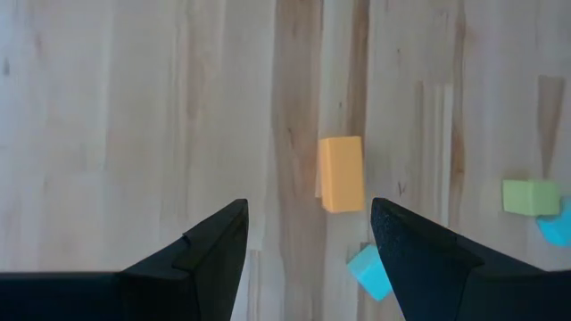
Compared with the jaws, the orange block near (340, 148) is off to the right.
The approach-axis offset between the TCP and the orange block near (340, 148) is 12.6 cm.
